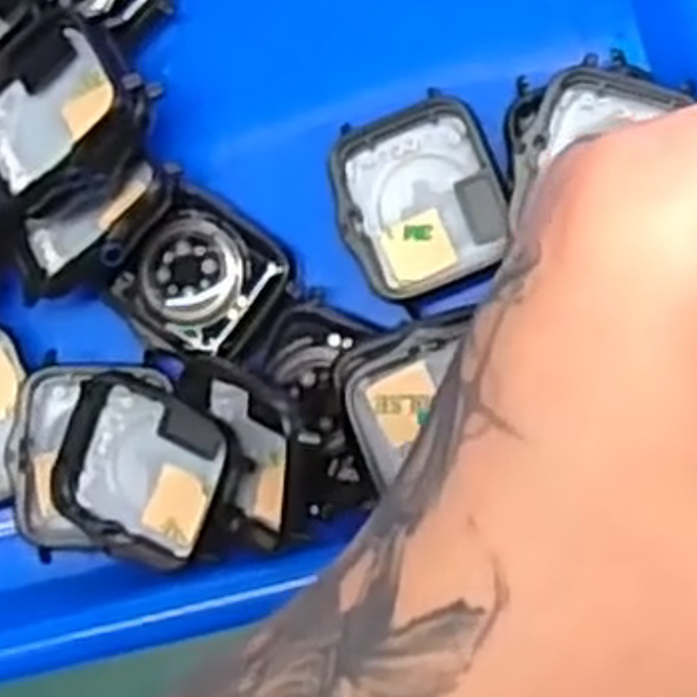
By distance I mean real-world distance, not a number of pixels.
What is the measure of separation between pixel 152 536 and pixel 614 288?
0.607 feet

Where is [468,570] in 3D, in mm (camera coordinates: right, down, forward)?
(15, 27, 155)

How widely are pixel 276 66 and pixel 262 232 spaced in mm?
43

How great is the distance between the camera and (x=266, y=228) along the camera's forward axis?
311 mm

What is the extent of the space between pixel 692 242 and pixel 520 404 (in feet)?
0.091

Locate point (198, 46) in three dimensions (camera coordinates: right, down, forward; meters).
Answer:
(-0.037, -0.075, 0.323)

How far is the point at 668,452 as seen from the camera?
14.4 centimetres

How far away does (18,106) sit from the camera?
0.316 meters

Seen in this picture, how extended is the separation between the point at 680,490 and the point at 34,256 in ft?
0.695

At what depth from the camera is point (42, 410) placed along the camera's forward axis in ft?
1.019

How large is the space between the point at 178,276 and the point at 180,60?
0.055 meters

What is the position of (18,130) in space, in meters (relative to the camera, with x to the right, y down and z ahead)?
(-0.079, -0.053, 0.315)

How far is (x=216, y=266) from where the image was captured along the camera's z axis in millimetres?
308

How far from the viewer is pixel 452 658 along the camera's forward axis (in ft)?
0.512

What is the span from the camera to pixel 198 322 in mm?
307

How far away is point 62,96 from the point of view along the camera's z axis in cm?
31.3

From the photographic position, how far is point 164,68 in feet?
1.052
